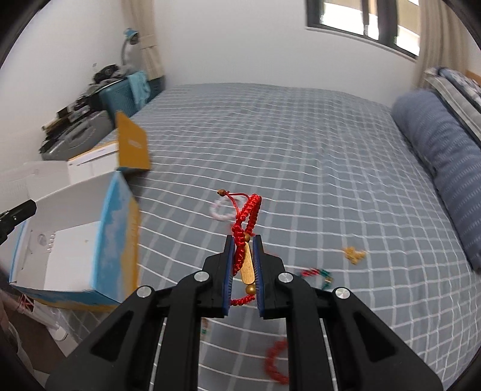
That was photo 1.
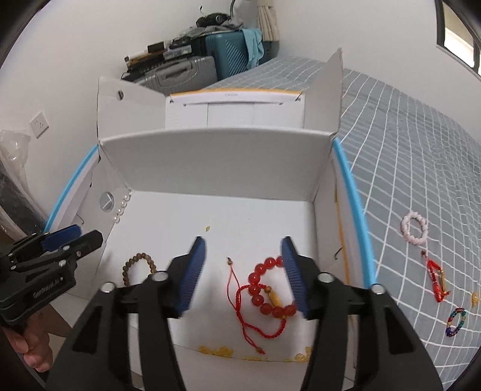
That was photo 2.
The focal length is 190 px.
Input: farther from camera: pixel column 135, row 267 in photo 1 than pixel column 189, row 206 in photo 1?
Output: no
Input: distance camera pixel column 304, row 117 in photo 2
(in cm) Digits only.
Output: 37.3
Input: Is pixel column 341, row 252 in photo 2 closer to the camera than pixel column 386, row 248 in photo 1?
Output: yes
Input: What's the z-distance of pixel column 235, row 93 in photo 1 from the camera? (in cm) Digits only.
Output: 89.6
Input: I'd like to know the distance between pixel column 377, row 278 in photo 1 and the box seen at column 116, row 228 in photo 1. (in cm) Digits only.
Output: 44.6
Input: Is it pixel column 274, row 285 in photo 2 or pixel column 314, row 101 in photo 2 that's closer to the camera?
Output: pixel column 274, row 285 in photo 2
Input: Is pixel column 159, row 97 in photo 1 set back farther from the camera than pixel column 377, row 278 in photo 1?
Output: yes
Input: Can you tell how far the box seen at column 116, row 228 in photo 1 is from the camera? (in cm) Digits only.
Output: 23.9
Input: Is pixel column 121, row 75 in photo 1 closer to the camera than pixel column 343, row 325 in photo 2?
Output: no
